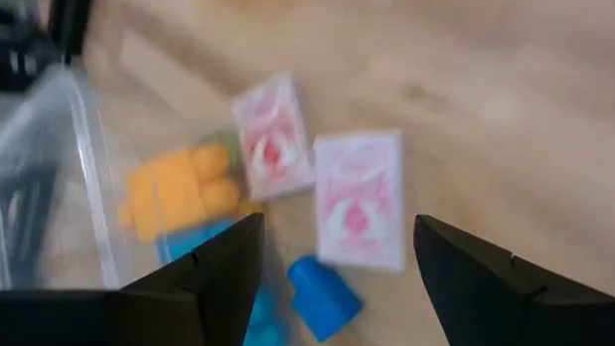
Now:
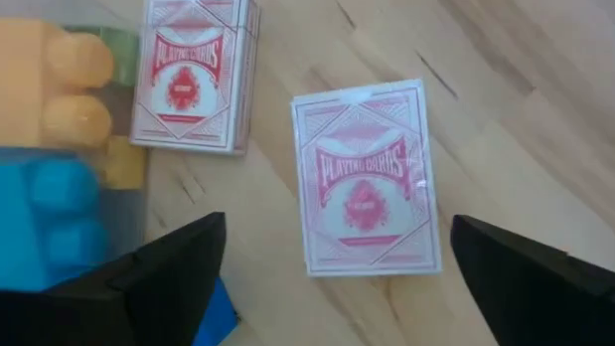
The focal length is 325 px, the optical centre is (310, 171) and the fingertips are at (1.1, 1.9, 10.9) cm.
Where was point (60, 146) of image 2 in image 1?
[216, 214]
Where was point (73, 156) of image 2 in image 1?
[223, 219]
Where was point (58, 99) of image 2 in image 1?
[207, 187]
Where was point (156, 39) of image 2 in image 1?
[246, 129]
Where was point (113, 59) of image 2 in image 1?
[228, 152]
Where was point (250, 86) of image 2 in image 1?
[311, 134]
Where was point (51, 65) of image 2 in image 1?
[197, 170]
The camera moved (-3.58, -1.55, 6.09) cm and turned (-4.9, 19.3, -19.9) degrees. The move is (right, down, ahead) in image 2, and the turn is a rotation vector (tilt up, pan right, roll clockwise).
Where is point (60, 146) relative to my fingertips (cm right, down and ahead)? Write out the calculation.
Same point in image 1: (216, 214)
Lens distortion: small, but the point shifts too little to triangulate reliably
Depth ~ 16.4 cm
Right of the camera ~ -12.8 cm
Down from the camera ~ -1.2 cm
From the fingertips = (right, down, depth) - fingertips = (-12.8, -1.2, 16.4) - (1.1, 1.9, 10.9) = (-13.9, -3.1, 5.5) cm
Would the fingertips close on that exact spot? no
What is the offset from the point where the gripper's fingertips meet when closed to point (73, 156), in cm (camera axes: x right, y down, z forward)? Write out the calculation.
Same point in image 1: (223, 219)
Lens distortion: small
Without the rotation = (223, 219) rotated by (4.9, -19.3, 19.9) degrees = (83, 138)
Parallax in y = 138 - 156 = -18 px
Pixels from centre = 138 - 171 = -33 px
Depth = (focal length * move down - pixels from centre * move ahead) / parallax = (325 * (-1.55) - (-33) * 6.09) / (-18) = (-503.75 - (-200.97)) / (-18) = -302.78 / (-18) = 16.8 cm
Right of the camera ~ -12.4 cm
Down from the camera ~ -0.8 cm
From the fingertips = (right, down, depth) - fingertips = (-12.4, -0.8, 16.8) - (1.1, 1.9, 10.9) = (-13.5, -2.7, 5.9) cm
Would the fingertips close on that exact spot? no
